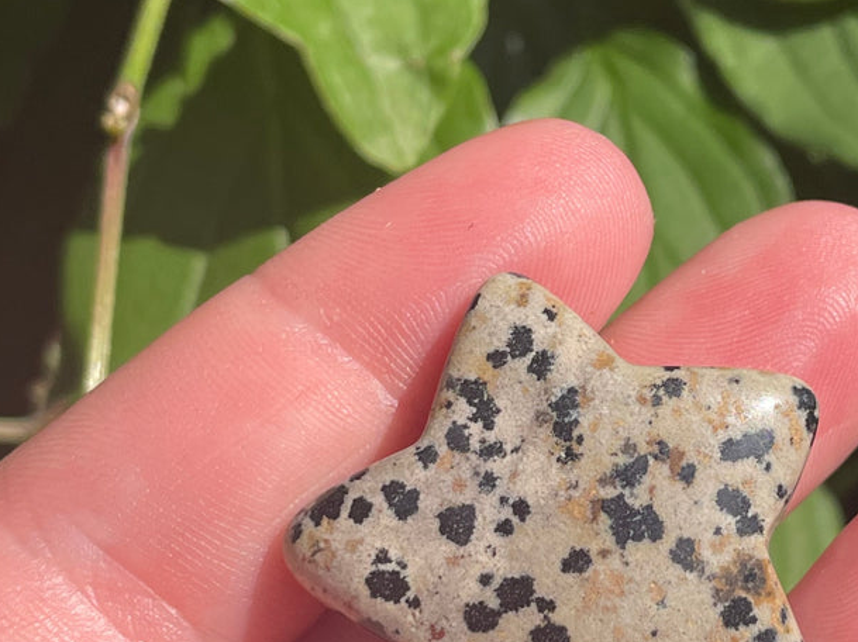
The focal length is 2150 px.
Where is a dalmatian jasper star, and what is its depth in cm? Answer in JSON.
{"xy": [576, 549], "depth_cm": 14.9}
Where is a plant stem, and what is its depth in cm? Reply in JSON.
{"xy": [120, 166], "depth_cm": 16.5}
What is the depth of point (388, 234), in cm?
15.5
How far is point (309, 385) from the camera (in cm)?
15.5
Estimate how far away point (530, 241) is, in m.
0.15
